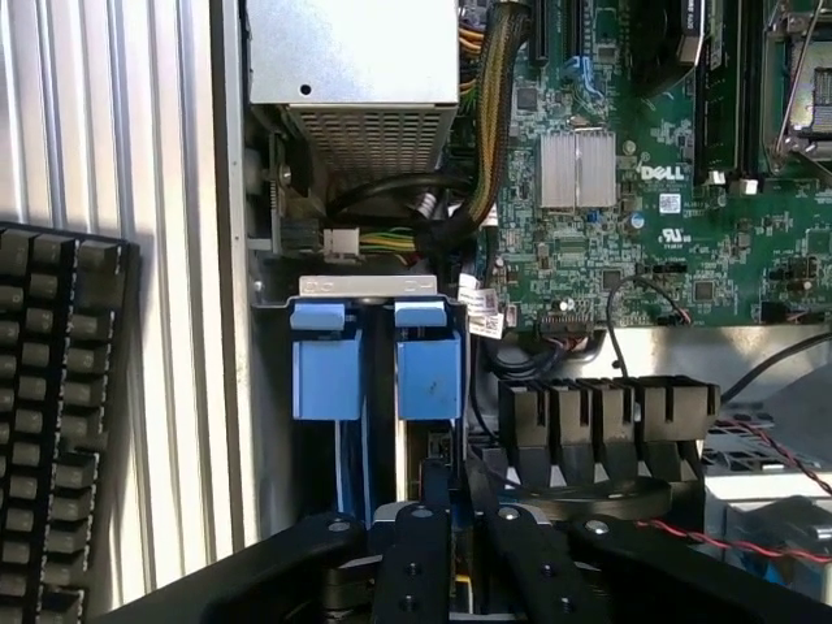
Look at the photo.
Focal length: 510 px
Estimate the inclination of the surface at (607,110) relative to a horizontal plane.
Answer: 2 deg
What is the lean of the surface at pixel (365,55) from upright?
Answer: 87 deg
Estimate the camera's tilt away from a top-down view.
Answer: 6 deg
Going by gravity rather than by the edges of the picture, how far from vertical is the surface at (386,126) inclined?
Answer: 1 deg
